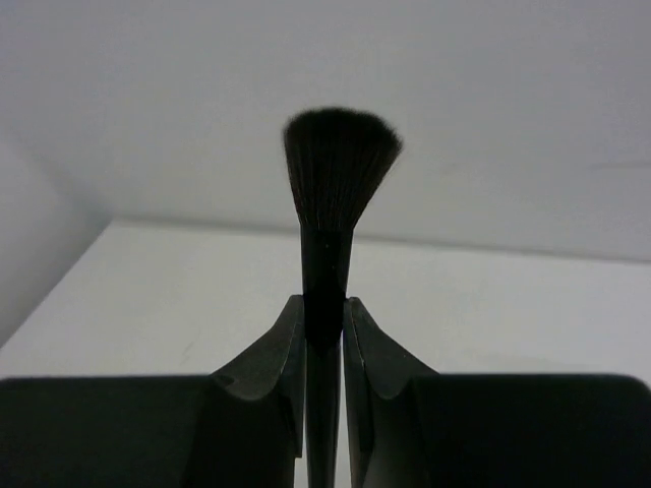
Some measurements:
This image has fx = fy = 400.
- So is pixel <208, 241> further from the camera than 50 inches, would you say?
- no
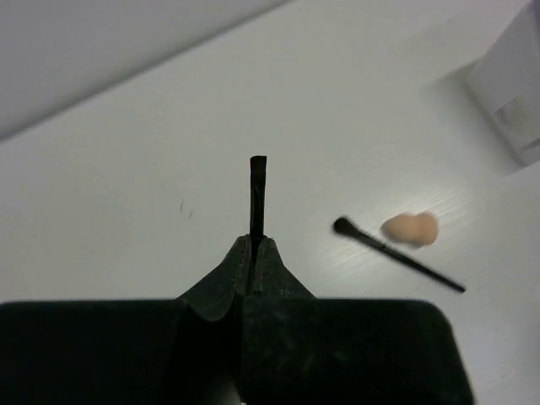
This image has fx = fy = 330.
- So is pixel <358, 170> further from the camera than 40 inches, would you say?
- no
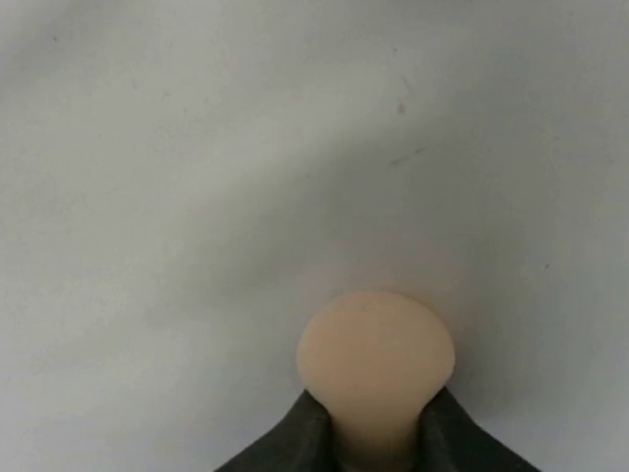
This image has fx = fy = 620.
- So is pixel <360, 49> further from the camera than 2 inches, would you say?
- yes
